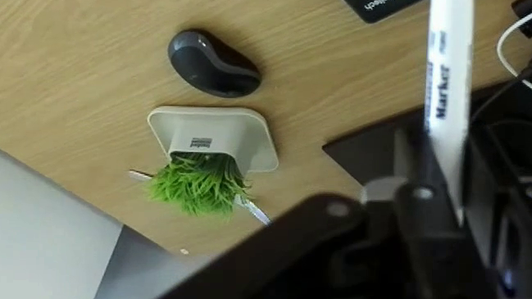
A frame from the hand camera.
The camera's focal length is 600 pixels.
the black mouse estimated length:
95 millimetres
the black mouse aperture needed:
52 millimetres
